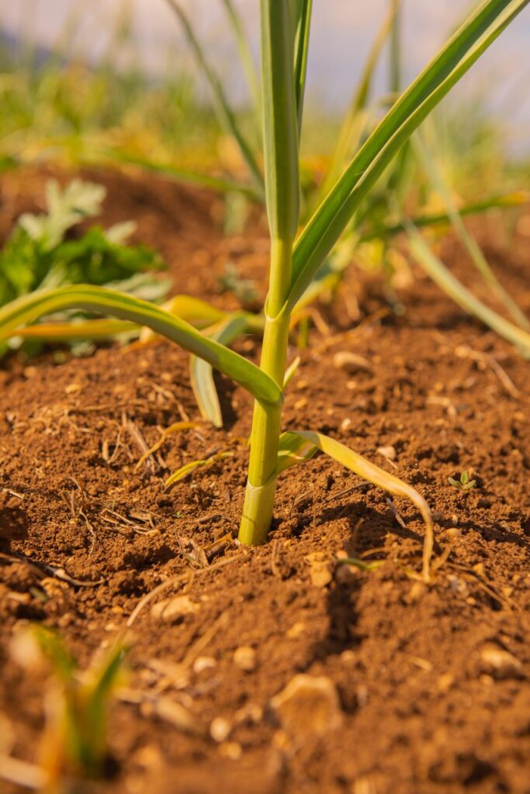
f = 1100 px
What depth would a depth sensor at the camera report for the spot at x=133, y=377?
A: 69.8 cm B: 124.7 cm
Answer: A: 69.8 cm
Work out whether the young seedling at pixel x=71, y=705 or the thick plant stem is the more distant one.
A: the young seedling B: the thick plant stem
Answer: B: the thick plant stem
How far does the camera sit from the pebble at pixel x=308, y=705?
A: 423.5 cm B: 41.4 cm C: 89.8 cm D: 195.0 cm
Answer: B: 41.4 cm
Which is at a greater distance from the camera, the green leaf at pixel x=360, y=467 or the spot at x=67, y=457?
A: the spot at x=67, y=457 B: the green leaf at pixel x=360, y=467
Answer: A: the spot at x=67, y=457
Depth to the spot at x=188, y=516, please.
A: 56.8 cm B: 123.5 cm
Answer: A: 56.8 cm
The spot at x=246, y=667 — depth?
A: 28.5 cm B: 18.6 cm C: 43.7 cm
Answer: C: 43.7 cm
